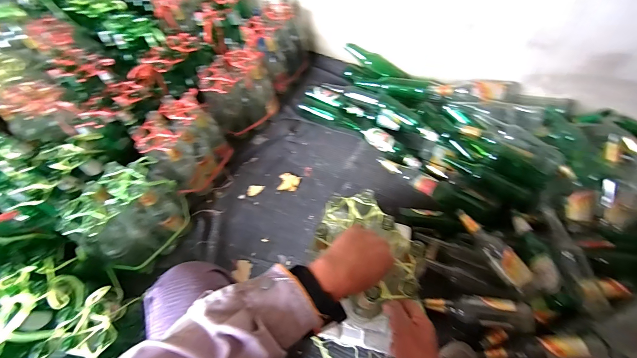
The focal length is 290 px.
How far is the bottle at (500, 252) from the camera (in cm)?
77.9
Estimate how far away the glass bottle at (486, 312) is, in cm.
75.2
